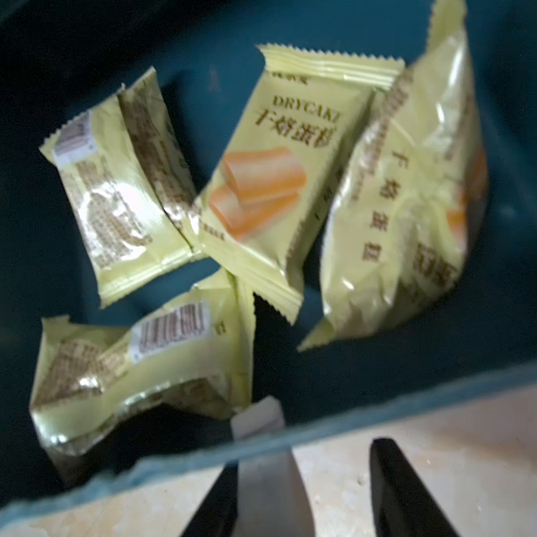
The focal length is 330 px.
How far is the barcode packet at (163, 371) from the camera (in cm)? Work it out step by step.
Physical size ≈ 6.9 cm
Edges: (29, 409), (252, 347)
Size in pixels = √((252 − 29)² + (409 − 347)²) = 231 px
Distance from the camera = focal length × physical size / size in pixels = 330 × 6.9 / 231 = 9.9 cm
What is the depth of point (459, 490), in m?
0.156
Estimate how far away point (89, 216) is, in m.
0.119
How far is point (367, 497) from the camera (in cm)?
16.8
